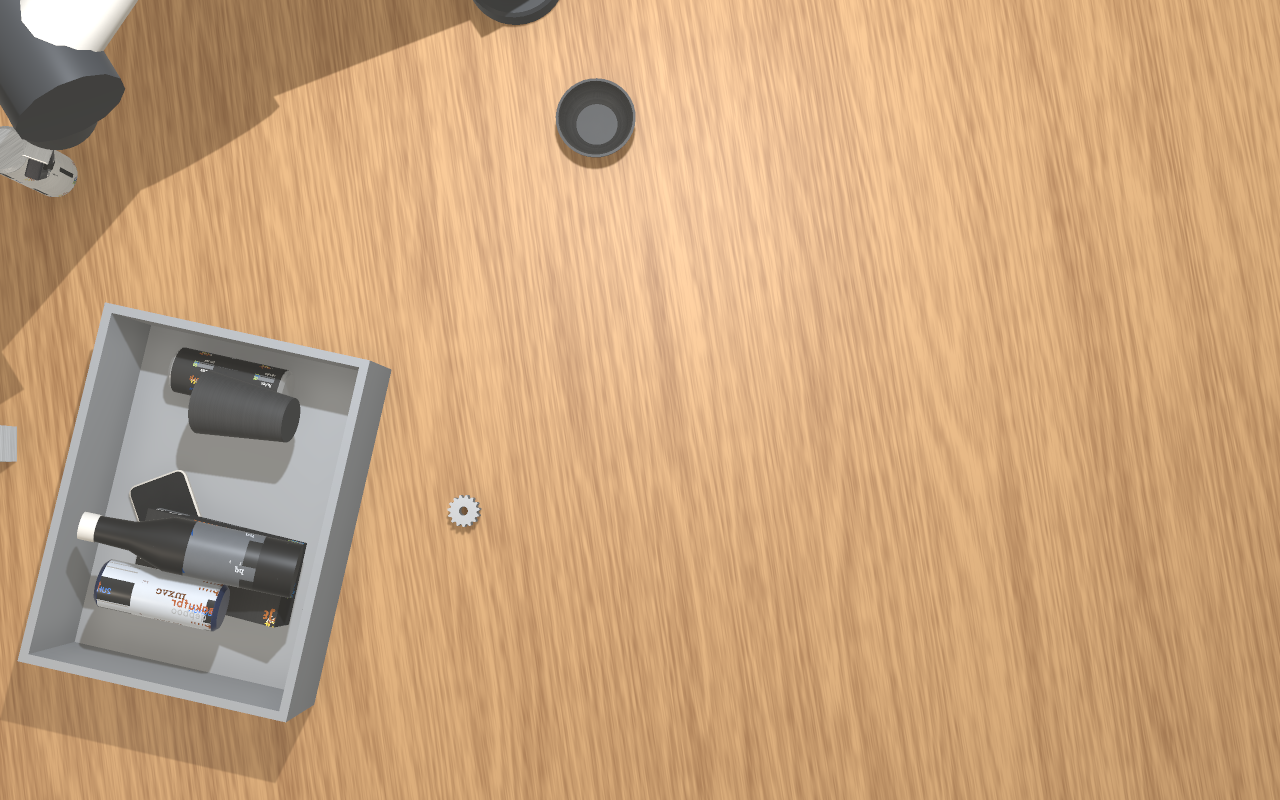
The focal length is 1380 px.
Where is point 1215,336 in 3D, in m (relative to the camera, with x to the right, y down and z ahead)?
(0.672, -0.074, 1.610)

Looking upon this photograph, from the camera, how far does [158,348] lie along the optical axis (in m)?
1.629

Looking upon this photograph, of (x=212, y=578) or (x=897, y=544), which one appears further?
(x=897, y=544)

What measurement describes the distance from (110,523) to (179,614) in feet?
0.401

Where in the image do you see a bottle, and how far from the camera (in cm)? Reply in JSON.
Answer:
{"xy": [202, 551], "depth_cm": 147.1}

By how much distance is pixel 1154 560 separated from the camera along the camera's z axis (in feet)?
5.234

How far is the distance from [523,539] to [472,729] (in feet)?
0.744

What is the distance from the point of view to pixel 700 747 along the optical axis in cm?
159.2

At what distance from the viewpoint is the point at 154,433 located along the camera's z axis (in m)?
1.623

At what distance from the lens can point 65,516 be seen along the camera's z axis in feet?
4.957

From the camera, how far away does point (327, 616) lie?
5.158 feet

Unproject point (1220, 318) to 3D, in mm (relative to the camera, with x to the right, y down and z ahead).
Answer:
(678, -95, 1611)

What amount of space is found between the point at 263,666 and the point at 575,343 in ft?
1.714

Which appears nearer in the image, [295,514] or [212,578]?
[212,578]

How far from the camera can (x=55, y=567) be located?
4.967 feet

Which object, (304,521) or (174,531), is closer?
(174,531)

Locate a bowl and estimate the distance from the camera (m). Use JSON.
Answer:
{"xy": [595, 117], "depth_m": 1.635}

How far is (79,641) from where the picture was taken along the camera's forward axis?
63.39 inches

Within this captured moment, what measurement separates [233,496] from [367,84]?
1.685ft
